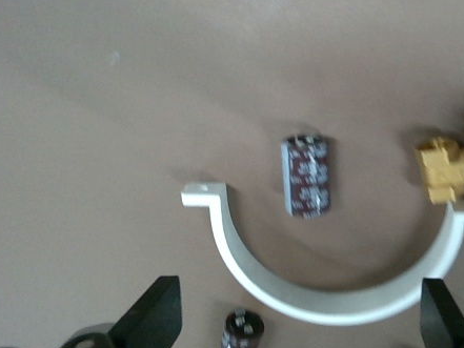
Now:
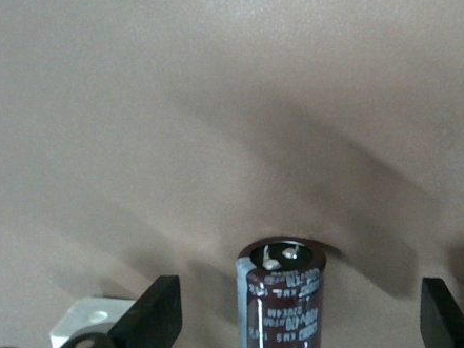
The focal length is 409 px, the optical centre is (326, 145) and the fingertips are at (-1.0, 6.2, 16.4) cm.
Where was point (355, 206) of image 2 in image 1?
[346, 114]
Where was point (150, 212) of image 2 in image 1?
[229, 126]
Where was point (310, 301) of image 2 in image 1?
[322, 161]
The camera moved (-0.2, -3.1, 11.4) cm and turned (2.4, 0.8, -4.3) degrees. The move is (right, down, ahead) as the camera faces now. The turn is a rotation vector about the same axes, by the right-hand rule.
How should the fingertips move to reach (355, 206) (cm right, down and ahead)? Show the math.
Same point in image 1: (346, 114)
Lens distortion: small
With the camera's turn undone = (346, 114) rotated by (-2.4, -0.8, 4.3) degrees = (342, 133)
Parallax in y = 133 - 206 = -73 px
Pixels from centre = 133 - 145 = -12 px
Depth = (focal length * move down - pixels from centre * move ahead) / parallax = (409 * (-3.1) - (-12) * 11.4) / (-73) = (-1267.9 - (-136.8)) / (-73) = -1131.1 / (-73) = 15.5 cm
Right of the camera = (x - centre x) * depth / focal length = (355 - 326) * 15.5 / 409 = 1.1 cm
Down from the camera = (y - centre y) * depth / focal length = (206 - 145) * 15.5 / 409 = 2.3 cm
Offset = (right, down, depth) - fingertips = (1.1, 2.3, 15.5) - (-1.0, 6.2, 16.4) = (2.1, -3.9, -0.9) cm
Between the fingers? no
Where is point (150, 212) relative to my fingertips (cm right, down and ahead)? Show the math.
Same point in image 1: (229, 126)
Lens distortion: small
With the camera's turn undone = (229, 126) rotated by (-2.4, -0.8, 4.3) degrees = (224, 136)
Parallax in y = 136 - 212 = -76 px
Pixels from centre = 136 - 145 = -9 px
Depth = (focal length * move down - pixels from centre * move ahead) / parallax = (409 * (-3.1) - (-9) * 11.4) / (-76) = (-1267.9 - (-102.6)) / (-76) = -1165.3 / (-76) = 15.3 cm
Right of the camera = (x - centre x) * depth / focal length = (150 - 326) * 15.3 / 409 = -6.6 cm
Down from the camera = (y - centre y) * depth / focal length = (212 - 145) * 15.3 / 409 = 2.5 cm
Offset = (right, down, depth) - fingertips = (-6.6, 2.5, 15.3) - (-1.0, 6.2, 16.4) = (-5.6, -3.7, -1.1) cm
Between the fingers? no
